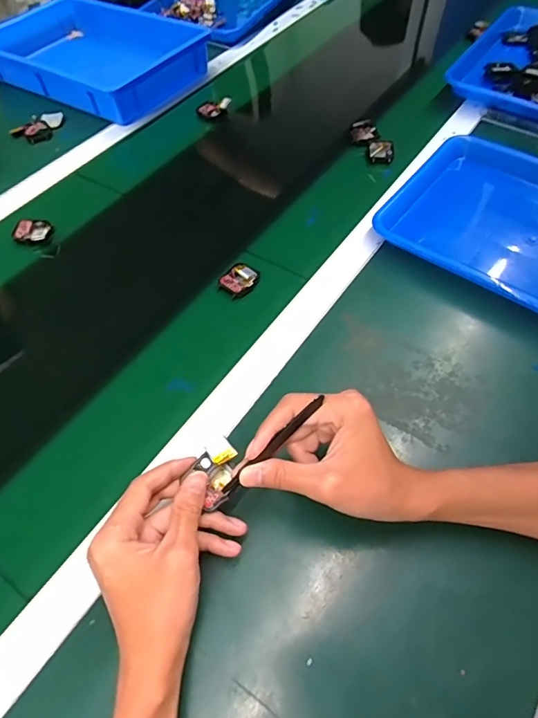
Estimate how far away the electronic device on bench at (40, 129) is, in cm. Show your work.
Edge pixels: (10, 135), (65, 120)
True span: about 9.1 cm
Span in pixels = sqrt((65 - 10)^2 + (135 - 120)^2) = 57 px
Focal length: about 460 px
Depth = focal length * true span / span in pixels = 460 * 9.1 / 57 = 73.4 cm
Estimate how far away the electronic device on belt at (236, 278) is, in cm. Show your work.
Edge pixels: (253, 268), (227, 293)
True span: about 4.2 cm
Span in pixels = sqrt((253 - 227)^2 + (293 - 268)^2) = 36 px
Depth = focal length * true span / span in pixels = 460 * 4.2 / 36 = 53.7 cm
